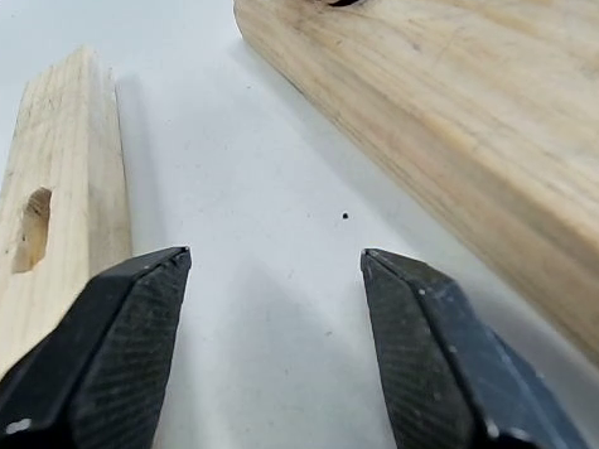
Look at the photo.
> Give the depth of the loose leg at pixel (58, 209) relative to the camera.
Roughly 11 cm
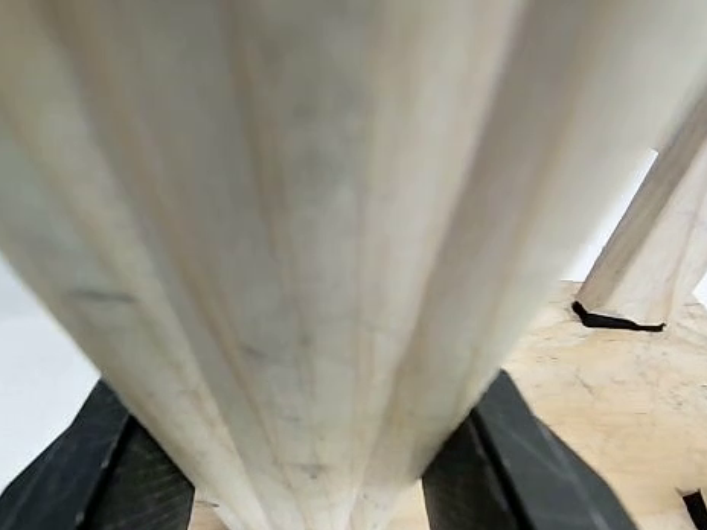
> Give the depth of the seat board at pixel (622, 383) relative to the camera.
Roughly 18 cm
